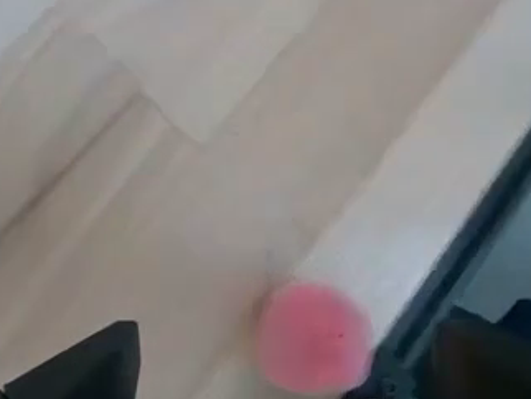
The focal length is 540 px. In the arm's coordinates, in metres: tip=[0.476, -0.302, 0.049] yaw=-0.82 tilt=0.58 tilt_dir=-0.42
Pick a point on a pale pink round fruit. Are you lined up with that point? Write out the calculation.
Pale pink round fruit: at (314, 327)
Where the gripper would land: (199, 307)
Gap right in the image ≈ 0.023 m
Gap up in the image ≈ -0.004 m
Image right, in the arm's axes = (cos(yaw), sin(yaw)) = (cos(-0.82), sin(-0.82)) = (0.682, -0.731)
Image up, in the arm's axes = (-sin(yaw), cos(yaw)) = (0.731, 0.682)
Move = gap right · image right + gap up · image up = 0.023 · (0.682, -0.731) + (-0.004) · (0.731, 0.682) = (0.013, -0.020) m
Target = tip + move = (0.476, -0.302) + (0.013, -0.020) = (0.489, -0.322) m
Distance to move = √(0.013² + (-0.020)²) = 0.024 m
Lined up (within 0.02 m)? 0.024 ≥ 0.02, so no
